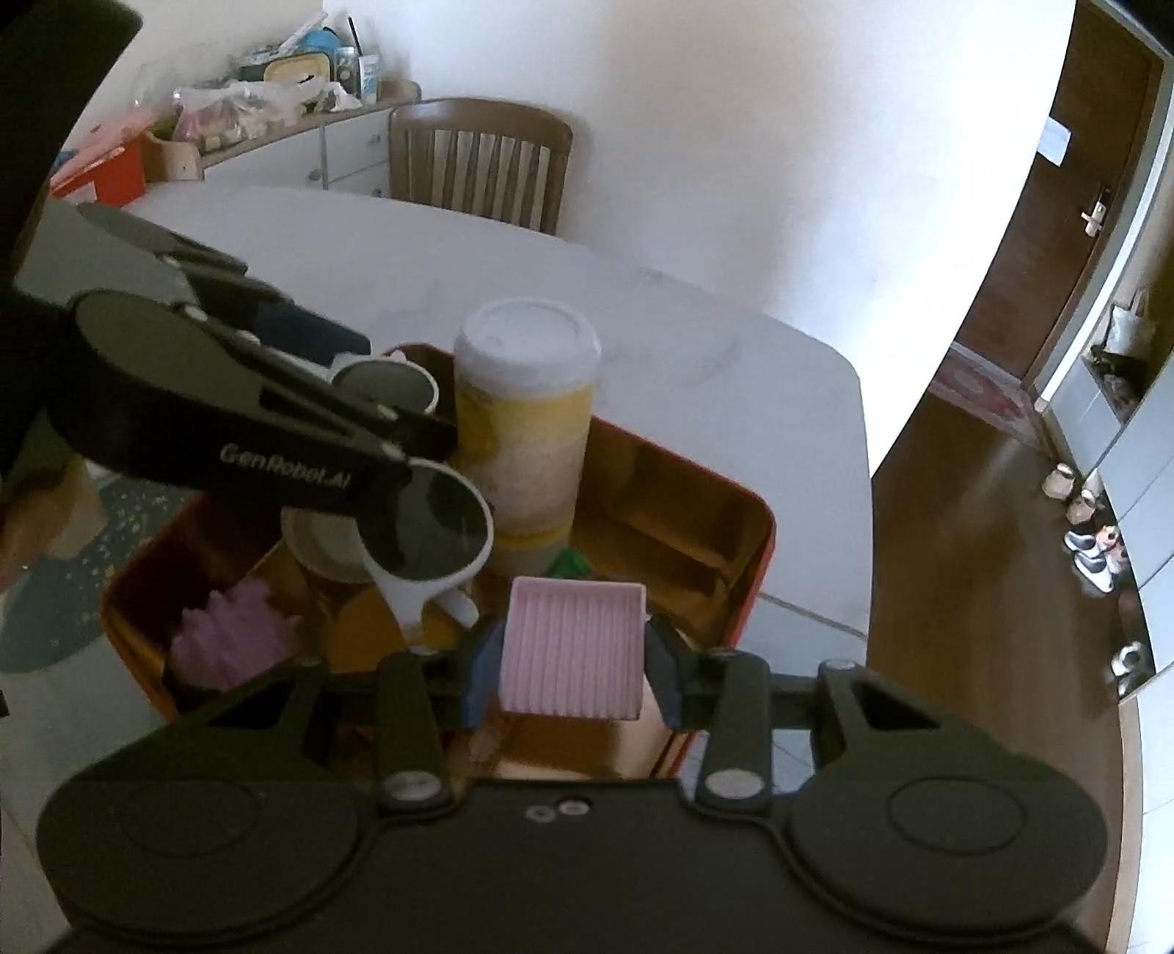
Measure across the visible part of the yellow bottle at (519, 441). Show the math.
Physical size ≈ 4.2 cm
Opposite edges: (458, 439), (586, 445)
Apparent size = √((586 - 458)² + (445 - 439)²) = 128 px
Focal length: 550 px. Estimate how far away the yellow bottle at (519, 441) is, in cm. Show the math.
Depth = focal length · physical size / apparent size = 550 · 4.2 / 128 = 18.0 cm
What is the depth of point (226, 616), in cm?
15.2
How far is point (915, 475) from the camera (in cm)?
152.1
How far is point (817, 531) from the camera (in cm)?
28.0
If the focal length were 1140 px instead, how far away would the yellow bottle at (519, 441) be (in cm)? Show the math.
Depth = focal length · physical size / apparent size = 1140 · 4.2 / 128 = 37.4 cm
